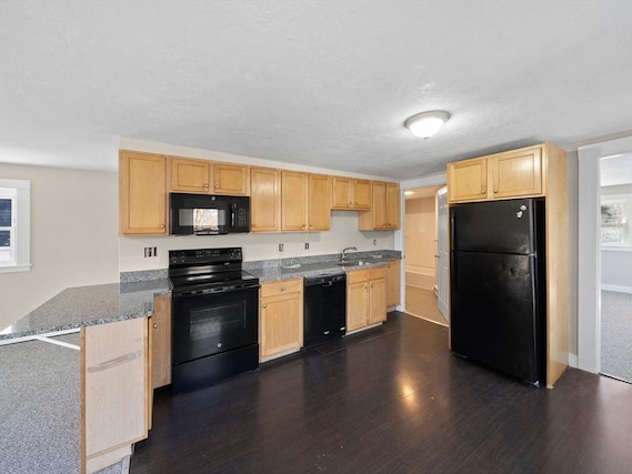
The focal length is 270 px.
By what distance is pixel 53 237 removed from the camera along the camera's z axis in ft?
12.9

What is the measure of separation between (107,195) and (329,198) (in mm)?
3399

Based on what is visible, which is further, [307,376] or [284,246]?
[284,246]

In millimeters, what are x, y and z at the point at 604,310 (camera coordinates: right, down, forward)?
(5017, 1275, 4683)

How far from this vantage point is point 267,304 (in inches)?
120

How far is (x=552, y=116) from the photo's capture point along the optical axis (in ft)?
7.05

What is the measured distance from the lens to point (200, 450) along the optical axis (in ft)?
6.14

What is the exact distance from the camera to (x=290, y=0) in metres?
1.07

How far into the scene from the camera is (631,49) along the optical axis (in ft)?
4.46

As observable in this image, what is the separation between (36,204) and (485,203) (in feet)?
18.7

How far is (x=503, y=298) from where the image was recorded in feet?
8.79

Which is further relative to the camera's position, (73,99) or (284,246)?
(284,246)

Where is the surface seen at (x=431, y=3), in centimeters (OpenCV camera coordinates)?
(46, -93, 109)

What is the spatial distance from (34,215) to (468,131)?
548 centimetres

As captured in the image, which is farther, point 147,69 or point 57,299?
point 57,299

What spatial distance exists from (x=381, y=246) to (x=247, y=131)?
3.24m

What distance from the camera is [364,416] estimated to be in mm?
2163

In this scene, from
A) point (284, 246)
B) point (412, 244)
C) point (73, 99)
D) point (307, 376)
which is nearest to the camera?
point (73, 99)

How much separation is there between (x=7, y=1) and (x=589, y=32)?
8.13 ft

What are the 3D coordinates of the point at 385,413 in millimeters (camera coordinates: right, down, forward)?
(567, 1428, 2198)

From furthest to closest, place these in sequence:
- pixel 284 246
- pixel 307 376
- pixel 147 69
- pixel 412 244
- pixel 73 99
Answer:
pixel 412 244 → pixel 284 246 → pixel 307 376 → pixel 73 99 → pixel 147 69

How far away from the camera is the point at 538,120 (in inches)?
87.8

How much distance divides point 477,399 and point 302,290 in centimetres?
199
